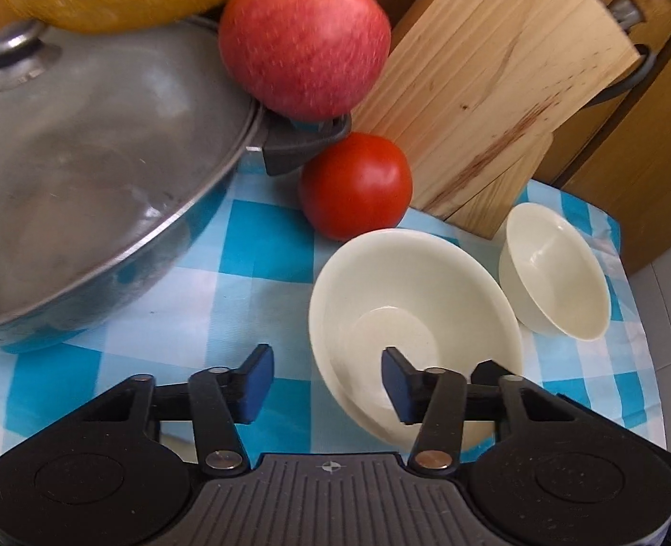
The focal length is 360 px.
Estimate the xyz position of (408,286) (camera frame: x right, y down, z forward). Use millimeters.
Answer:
(38, 7, 185)

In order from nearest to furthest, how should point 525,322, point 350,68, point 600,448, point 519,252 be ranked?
1. point 600,448
2. point 350,68
3. point 525,322
4. point 519,252

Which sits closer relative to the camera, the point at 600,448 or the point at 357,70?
the point at 600,448

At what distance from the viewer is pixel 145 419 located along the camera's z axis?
7.0 cm

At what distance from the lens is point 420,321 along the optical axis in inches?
7.39

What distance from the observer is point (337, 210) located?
194mm

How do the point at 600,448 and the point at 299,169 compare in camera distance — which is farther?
the point at 299,169

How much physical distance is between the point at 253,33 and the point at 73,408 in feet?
0.61

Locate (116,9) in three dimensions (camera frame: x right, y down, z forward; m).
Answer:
(-0.094, -0.114, 0.100)

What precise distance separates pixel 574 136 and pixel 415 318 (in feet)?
0.91

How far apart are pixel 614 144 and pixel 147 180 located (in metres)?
0.43

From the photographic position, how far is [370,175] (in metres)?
0.19

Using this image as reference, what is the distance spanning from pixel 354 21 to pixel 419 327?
0.15 meters

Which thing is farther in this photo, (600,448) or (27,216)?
(27,216)

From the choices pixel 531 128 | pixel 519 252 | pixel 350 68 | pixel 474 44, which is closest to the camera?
pixel 350 68

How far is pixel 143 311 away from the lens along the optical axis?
16.7 cm

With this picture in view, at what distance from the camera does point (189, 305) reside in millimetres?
177

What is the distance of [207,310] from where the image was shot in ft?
0.58

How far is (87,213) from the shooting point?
168 mm

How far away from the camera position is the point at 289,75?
12.4cm

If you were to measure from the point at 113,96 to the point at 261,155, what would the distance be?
111mm

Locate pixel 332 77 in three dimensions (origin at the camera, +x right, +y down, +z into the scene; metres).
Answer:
(-0.001, -0.077, 0.127)

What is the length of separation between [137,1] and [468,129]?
0.20 metres
